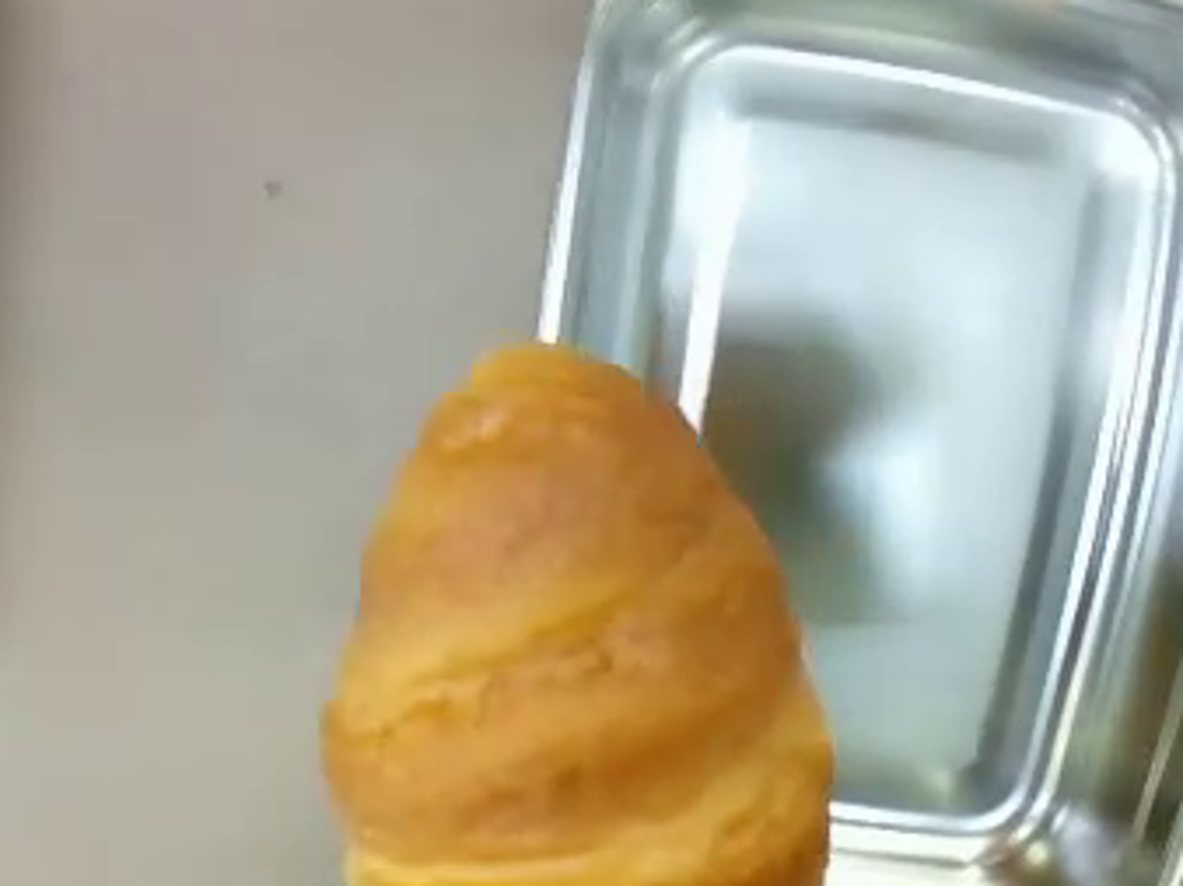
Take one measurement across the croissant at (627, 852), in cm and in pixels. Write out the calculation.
True size ≈ 4.3 cm
Endpoints: (343, 860), (826, 847)
Apparent size = √((826 - 343)² + (860 - 847)²) = 483 px
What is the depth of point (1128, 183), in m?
0.225
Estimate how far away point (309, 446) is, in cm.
26.0
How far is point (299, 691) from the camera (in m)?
0.275
